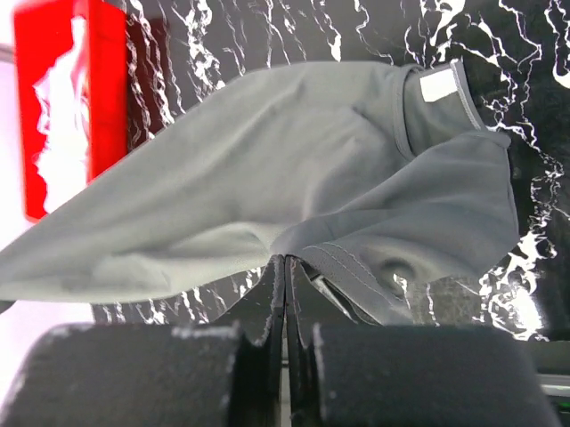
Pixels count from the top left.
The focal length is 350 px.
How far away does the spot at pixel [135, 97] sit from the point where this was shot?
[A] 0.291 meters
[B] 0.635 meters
B
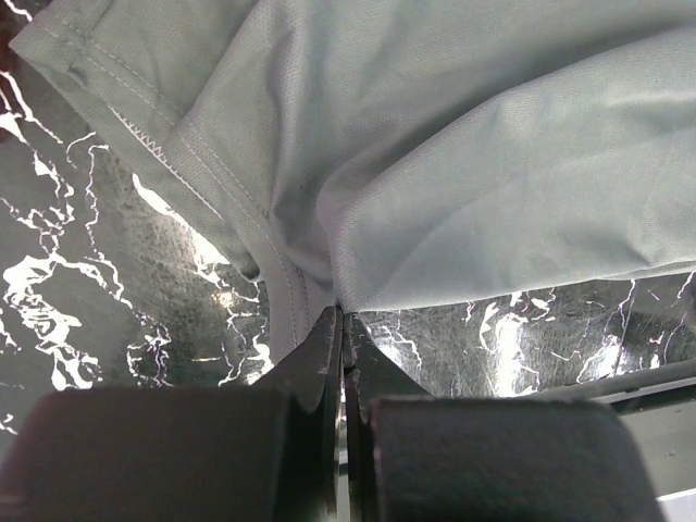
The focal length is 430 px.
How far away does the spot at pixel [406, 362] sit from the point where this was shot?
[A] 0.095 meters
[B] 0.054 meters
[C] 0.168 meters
A
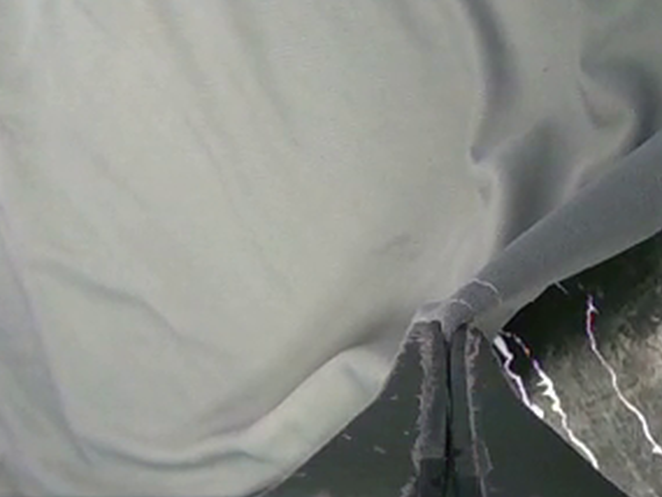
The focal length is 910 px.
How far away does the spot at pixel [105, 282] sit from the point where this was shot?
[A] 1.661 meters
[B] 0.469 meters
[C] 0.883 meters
B
